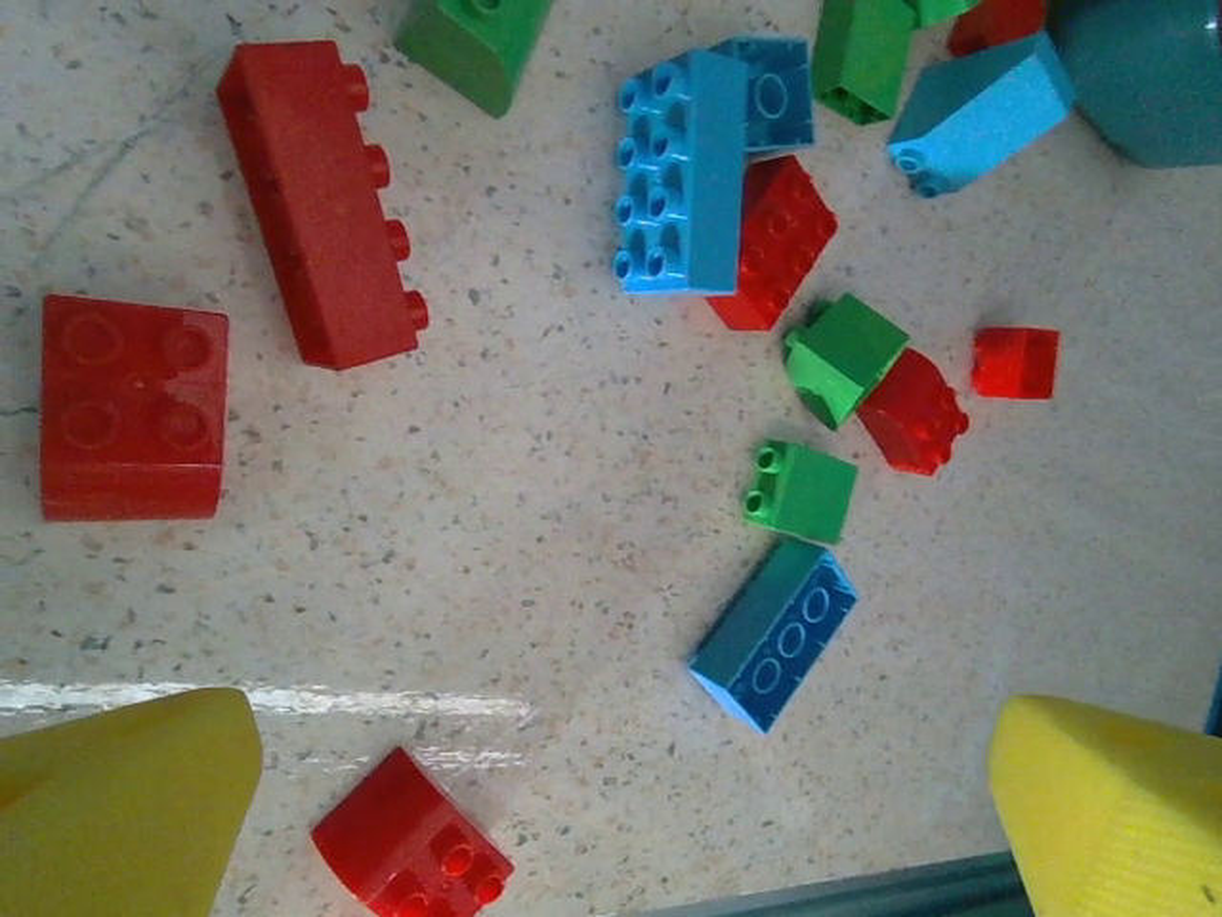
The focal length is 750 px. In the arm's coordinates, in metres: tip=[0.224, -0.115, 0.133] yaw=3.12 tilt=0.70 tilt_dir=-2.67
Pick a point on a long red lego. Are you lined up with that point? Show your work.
Long red lego: at (291, 96)
Going straight down, the gripper lands at: (341, 528)
Error right in the picture ≈ -0.014 m
Error up in the picture ≈ 0.096 m
Picture right, in the arm's axes = (cos(yaw), sin(yaw)) = (cos(3.12), sin(3.12)) = (-1.000, 0.022)
Picture up, in the arm's axes = (-sin(yaw), cos(yaw)) = (-0.022, -1.000)
Move = error right × picture right + error up × picture up = -0.014 × (-1.000, 0.022) + 0.096 × (-0.022, -1.000) = (0.012, -0.096) m
Goal = tip + move = (0.224, -0.115) + (0.012, -0.096) = (0.236, -0.211) m
Distance to move = √(0.012² + (-0.096)²) = 0.097 m
Lined up (within 0.02 m)? 0.097 ≥ 0.02, so no
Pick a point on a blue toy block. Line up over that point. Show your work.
Blue toy block: at (757, 654)
Going straight down, the gripper lands at: (341, 528)
Error right in the picture ≈ 0.130 m
Error up in the picture ≈ -0.059 m
Picture right, in the arm's axes = (cos(yaw), sin(yaw)) = (cos(3.12), sin(3.12)) = (-1.000, 0.022)
Picture up, in the arm's axes = (-sin(yaw), cos(yaw)) = (-0.022, -1.000)
Move = error right × picture right + error up × picture up = 0.130 × (-1.000, 0.022) + (-0.059) × (-0.022, -1.000) = (-0.129, 0.062) m
Goal = tip + move = (0.224, -0.115) + (-0.129, 0.062) = (0.095, -0.053) m
Distance to move = √((-0.129)² + 0.062²) = 0.143 m
Lined up already (within 0.02 m)? 0.143 ≥ 0.02, so no
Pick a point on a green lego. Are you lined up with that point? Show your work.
Green lego: at (799, 495)
Going straight down, the gripper lands at: (341, 528)
Error right in the picture ≈ 0.155 m
Error up in the picture ≈ -0.008 m, after correcting for the viewing angle (in raw pixels, the point is above the landing spot)
Picture right, in the arm's axes = (cos(yaw), sin(yaw)) = (cos(3.12), sin(3.12)) = (-1.000, 0.022)
Picture up, in the arm's axes = (-sin(yaw), cos(yaw)) = (-0.022, -1.000)
Move = error right × picture right + error up × picture up = 0.155 × (-1.000, 0.022) + (-0.008) × (-0.022, -1.000) = (-0.155, 0.011) m
Goal = tip + move = (0.224, -0.115) + (-0.155, 0.011) = (0.069, -0.104) m
Distance to move = √((-0.155)² + 0.011²) = 0.155 m
Lined up (within 0.02 m)? 0.155 ≥ 0.02, so no
